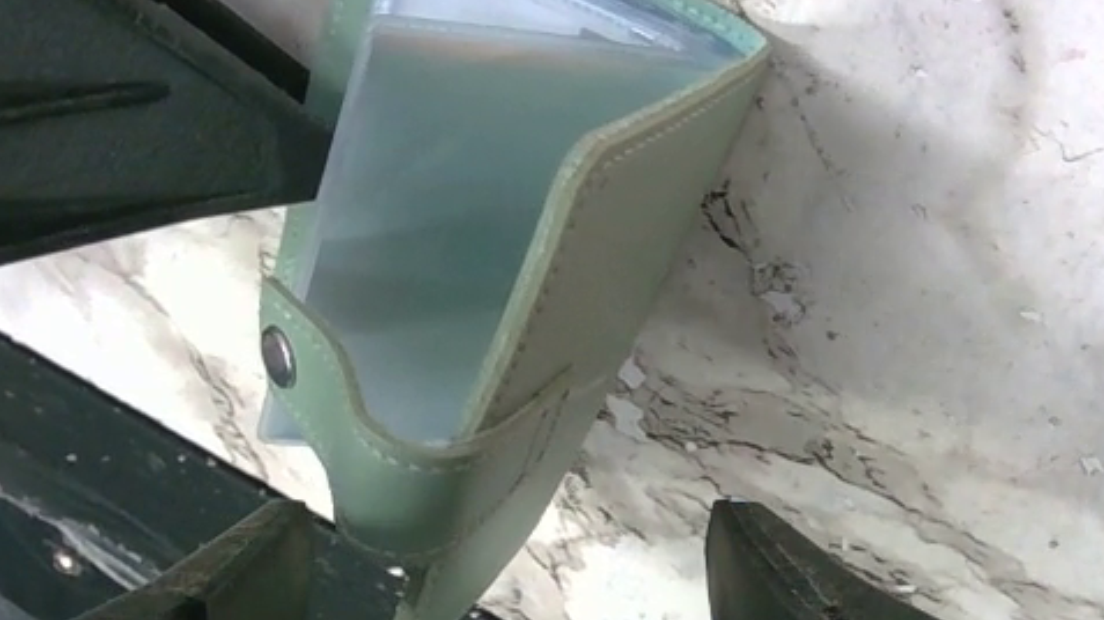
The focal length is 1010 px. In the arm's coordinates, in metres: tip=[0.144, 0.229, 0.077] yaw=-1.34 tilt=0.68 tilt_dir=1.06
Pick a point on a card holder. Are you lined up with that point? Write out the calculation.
Card holder: at (533, 82)
Going straight down, the gripper lands at: (512, 519)
Gap right in the image: about -0.019 m (as if seen from straight overhead; perspective puts the point's pixel right of the landing spot)
Gap up in the image: about 0.057 m
Image right, in the arm's axes = (cos(yaw), sin(yaw)) = (cos(-1.34), sin(-1.34)) = (0.229, -0.973)
Image up, in the arm's axes = (-sin(yaw), cos(yaw)) = (0.973, 0.229)
Move = gap right * image right + gap up * image up = -0.019 * (0.229, -0.973) + 0.057 * (0.973, 0.229) = (0.051, 0.032) m
Target = tip + move = (0.144, 0.229) + (0.051, 0.032) = (0.195, 0.261) m
Length of the move = sqrt(0.051^2 + 0.032^2) = 0.060 m
Lined up (within 0.02 m)? 0.060 >= 0.02, so no
